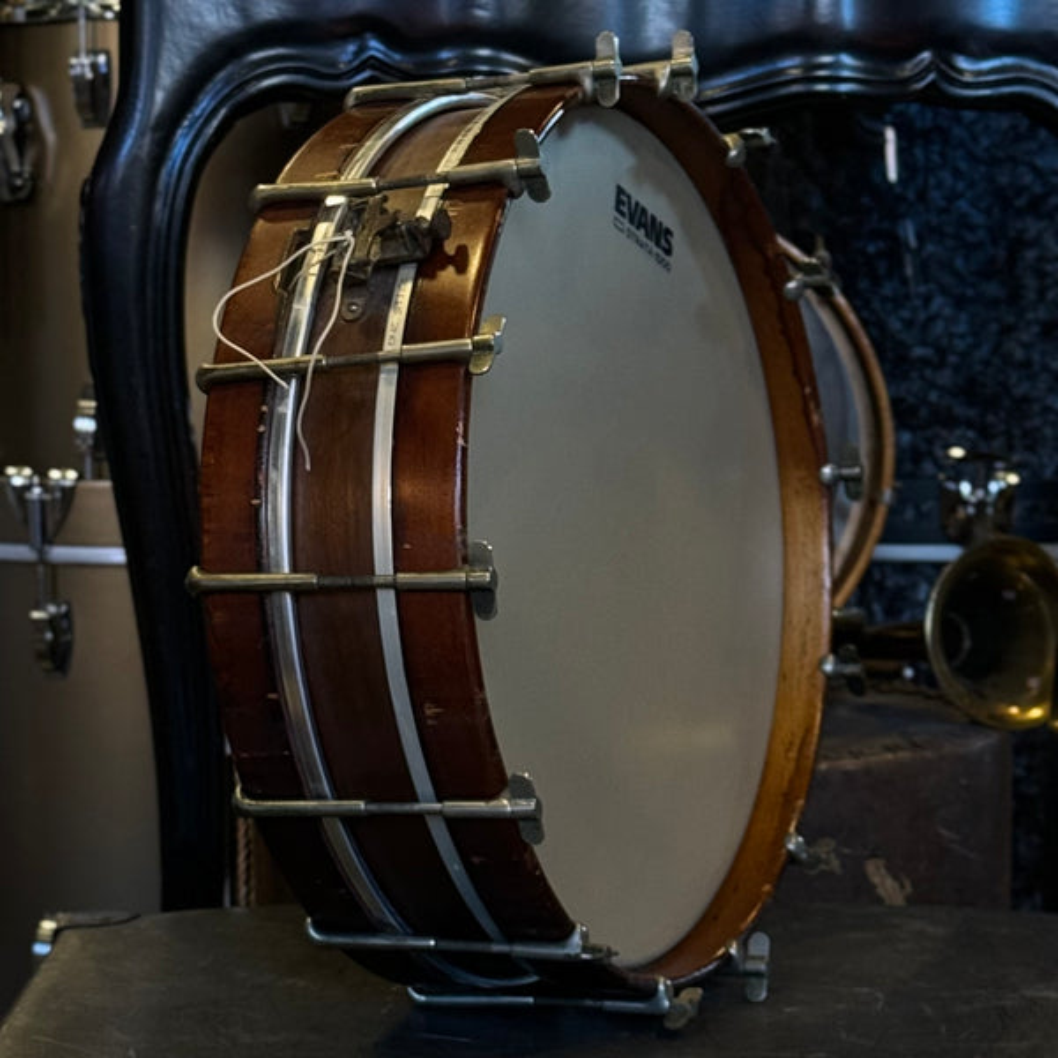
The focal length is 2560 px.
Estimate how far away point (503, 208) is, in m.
1.031
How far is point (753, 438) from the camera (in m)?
1.335
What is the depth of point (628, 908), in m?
1.147
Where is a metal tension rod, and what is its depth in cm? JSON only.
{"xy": [362, 808], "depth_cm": 103.4}
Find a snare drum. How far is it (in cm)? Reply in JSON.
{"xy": [572, 526], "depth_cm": 111.2}
